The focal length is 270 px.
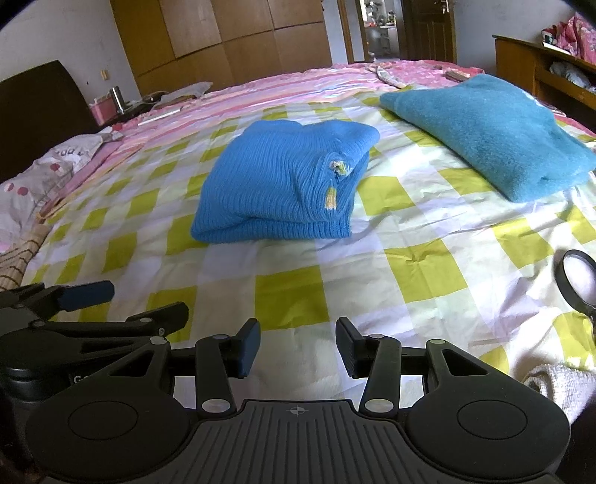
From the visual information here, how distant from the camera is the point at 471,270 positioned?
0.630 ft

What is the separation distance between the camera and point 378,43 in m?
4.33

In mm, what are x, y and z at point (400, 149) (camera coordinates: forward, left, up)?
(333, -136, 143)

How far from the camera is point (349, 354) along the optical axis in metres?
0.10

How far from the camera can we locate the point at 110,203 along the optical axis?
415mm

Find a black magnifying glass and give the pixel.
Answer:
[577, 283]

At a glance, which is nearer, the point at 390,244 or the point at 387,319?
the point at 387,319

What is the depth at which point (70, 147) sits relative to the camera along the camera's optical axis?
2.219 feet

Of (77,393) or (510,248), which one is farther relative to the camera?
(510,248)

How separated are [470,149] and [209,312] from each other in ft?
1.11

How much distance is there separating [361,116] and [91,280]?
0.50m

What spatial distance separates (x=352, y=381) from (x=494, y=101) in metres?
0.39

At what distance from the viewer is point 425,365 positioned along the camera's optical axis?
0.257 feet

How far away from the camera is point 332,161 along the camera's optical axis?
0.24m

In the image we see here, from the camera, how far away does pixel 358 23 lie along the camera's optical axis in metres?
2.82

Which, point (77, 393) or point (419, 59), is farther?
point (419, 59)

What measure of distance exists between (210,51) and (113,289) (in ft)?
7.72

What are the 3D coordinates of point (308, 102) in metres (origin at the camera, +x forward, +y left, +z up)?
(0.614, -0.025, 0.382)
